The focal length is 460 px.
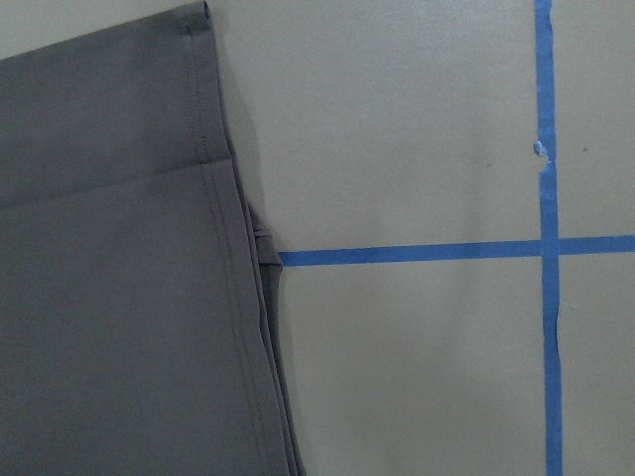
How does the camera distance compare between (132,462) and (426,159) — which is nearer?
(426,159)

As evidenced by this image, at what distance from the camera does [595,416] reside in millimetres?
280

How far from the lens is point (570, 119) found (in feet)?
0.89

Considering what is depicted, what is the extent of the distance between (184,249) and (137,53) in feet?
0.44

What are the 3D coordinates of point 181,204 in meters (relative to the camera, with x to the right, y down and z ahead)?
(-0.091, -0.021, 0.302)

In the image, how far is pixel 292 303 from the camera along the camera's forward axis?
301 millimetres

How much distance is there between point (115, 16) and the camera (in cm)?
30.5

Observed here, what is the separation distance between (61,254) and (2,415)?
0.13m

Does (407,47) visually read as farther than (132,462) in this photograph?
No

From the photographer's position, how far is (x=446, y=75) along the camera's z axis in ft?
0.92

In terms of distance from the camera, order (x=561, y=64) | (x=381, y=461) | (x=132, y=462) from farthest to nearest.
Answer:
(x=132, y=462)
(x=381, y=461)
(x=561, y=64)

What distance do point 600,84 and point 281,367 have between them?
262 mm

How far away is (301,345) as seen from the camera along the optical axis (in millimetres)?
302

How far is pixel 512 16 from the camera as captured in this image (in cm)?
27.2

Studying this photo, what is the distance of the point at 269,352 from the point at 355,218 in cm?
10.4

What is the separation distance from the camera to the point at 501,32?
0.27 metres

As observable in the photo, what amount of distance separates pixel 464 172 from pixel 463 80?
0.181 feet

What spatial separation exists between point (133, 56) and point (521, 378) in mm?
325

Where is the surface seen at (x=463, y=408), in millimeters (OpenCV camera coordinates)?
(92, 109, 291)

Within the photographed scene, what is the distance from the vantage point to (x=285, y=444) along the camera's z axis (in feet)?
1.00

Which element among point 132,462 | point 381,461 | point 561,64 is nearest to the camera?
point 561,64

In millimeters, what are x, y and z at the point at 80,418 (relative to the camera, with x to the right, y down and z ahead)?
(-169, 130, 325)
